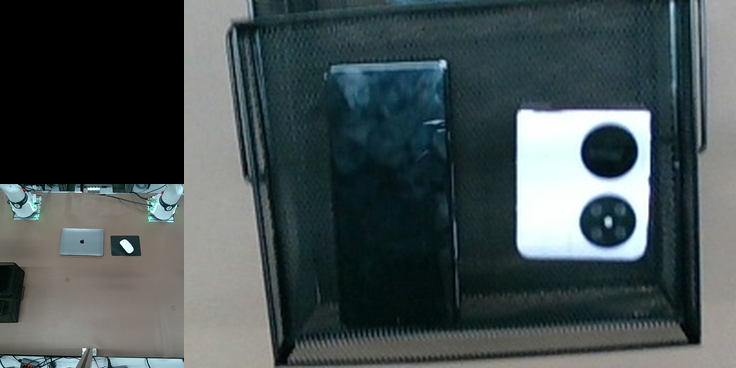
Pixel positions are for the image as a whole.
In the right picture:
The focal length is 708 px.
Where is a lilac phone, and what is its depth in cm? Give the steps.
Position in the image: (582, 182)
Endpoints: (583, 109), (583, 259)
Span in pixels = 259 − 109 = 150 px
Real span ≈ 8.5 cm
Distance = focal length × real span / span in pixels = 708 × 8.5 / 150 = 40.1 cm
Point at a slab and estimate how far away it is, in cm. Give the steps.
Position in the image: (392, 190)
Endpoints: (384, 64), (393, 326)
Span in pixels = √((393 − 384)² + (326 − 64)²) = 262 px
Real span ≈ 15.8 cm
Distance = focal length × real span / span in pixels = 708 × 15.8 / 262 = 42.7 cm
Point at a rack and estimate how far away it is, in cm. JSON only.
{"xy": [674, 86], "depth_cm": 40.7}
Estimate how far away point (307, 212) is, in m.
0.442
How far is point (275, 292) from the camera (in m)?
0.417
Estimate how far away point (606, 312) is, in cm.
43.9
